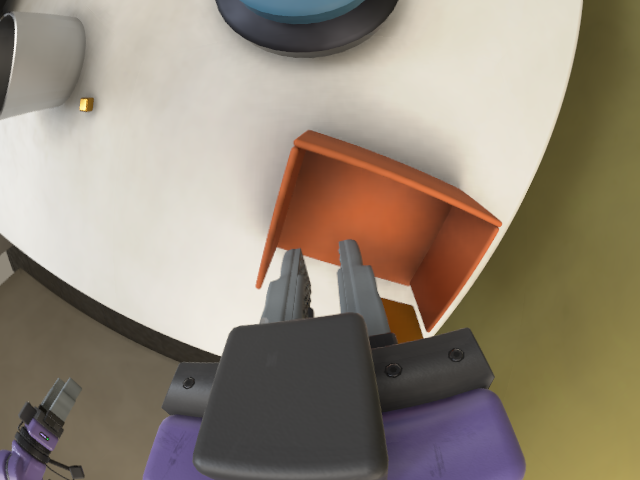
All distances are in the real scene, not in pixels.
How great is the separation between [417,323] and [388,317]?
26 millimetres

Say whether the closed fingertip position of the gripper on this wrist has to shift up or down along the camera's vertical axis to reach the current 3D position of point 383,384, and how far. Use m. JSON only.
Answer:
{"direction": "down", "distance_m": 0.022}

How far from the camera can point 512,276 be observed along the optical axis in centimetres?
74.3

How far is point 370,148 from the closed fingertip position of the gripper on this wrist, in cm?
9.1

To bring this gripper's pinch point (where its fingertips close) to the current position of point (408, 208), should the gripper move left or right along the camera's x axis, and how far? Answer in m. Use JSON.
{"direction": "right", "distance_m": 0.067}

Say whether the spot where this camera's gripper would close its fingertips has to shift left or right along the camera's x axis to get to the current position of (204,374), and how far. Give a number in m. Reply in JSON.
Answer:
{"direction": "left", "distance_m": 0.038}

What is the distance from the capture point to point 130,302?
0.276m

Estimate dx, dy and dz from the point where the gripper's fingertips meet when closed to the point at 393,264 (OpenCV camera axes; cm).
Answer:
(6.1, 0.7, 6.4)

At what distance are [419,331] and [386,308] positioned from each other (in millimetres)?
31

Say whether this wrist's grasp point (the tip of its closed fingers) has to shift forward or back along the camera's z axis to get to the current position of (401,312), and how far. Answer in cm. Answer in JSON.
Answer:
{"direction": "forward", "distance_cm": 3.5}

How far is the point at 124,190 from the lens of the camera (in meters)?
0.204

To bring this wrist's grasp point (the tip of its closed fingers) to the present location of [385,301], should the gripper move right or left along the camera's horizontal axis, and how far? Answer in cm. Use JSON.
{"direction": "right", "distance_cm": 4.9}

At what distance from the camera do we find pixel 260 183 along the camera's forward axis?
198 millimetres

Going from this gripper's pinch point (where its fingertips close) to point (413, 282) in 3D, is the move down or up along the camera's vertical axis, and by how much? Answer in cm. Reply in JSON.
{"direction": "down", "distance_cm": 2.3}

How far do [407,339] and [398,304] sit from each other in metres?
0.037

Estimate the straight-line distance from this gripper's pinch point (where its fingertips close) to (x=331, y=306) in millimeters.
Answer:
108

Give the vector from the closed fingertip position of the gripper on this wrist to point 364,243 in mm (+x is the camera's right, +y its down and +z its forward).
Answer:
(34, -12, 56)

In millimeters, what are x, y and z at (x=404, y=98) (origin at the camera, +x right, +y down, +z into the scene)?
(60, -100, 162)

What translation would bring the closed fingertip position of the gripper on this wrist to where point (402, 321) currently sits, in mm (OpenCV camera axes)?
(59, 46, 26)

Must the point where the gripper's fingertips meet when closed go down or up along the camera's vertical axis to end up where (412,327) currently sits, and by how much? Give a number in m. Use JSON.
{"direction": "down", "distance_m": 0.051}
